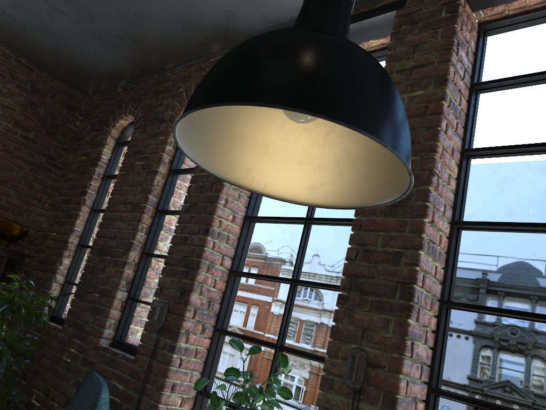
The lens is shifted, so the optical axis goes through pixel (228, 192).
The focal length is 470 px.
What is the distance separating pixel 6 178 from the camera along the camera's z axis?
13.6ft

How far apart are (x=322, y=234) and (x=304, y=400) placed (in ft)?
2.67

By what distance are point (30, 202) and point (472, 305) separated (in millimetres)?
3699

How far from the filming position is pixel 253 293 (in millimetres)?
2647

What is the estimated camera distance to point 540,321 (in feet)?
5.53

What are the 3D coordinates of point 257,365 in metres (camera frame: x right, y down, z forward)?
(0.15, 0.89, 2.44)

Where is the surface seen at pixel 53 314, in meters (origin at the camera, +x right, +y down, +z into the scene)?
(-1.37, 0.96, 3.70)

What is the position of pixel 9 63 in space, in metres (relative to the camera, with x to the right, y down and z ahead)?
(-1.94, -1.15, 4.17)

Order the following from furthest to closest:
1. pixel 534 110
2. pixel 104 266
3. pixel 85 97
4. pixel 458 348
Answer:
1. pixel 85 97
2. pixel 104 266
3. pixel 534 110
4. pixel 458 348

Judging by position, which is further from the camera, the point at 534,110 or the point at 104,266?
the point at 104,266

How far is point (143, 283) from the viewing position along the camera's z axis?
3.13 meters

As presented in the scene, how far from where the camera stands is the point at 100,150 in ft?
13.3

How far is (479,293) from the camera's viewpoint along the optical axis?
6.11 ft

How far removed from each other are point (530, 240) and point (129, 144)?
110 inches

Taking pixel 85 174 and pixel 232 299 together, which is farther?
pixel 85 174

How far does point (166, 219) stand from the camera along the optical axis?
324 centimetres

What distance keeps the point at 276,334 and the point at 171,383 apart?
61 centimetres

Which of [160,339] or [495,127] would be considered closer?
[495,127]

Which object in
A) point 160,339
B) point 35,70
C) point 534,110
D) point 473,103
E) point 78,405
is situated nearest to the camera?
point 534,110

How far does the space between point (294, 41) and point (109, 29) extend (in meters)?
2.89

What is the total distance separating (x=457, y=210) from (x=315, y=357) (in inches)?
36.2

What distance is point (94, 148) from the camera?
416 centimetres

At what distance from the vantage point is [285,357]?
2.23m
